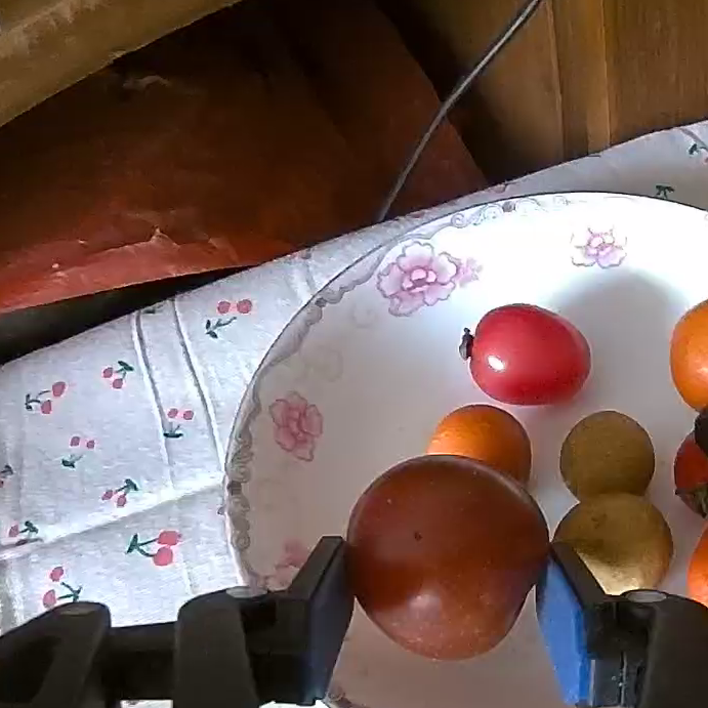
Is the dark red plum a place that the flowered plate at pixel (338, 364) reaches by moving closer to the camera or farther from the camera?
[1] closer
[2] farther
1
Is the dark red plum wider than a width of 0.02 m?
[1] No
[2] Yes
2
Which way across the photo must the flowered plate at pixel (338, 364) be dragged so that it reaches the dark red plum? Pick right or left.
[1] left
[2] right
2
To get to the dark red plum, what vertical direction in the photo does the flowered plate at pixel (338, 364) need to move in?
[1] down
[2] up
1
